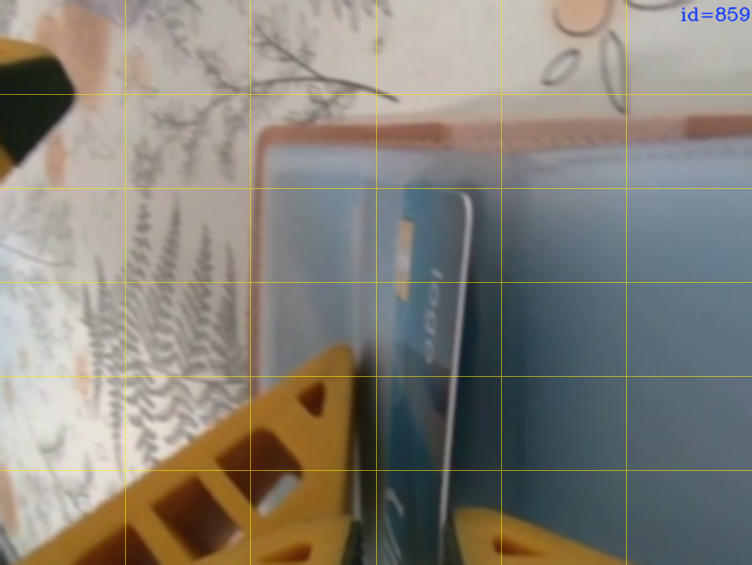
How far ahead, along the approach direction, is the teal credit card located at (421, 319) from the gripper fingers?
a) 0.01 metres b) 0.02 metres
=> b
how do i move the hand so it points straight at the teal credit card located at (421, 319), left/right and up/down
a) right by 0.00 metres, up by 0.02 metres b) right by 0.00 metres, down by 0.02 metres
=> a
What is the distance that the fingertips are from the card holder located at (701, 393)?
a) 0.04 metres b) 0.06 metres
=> a
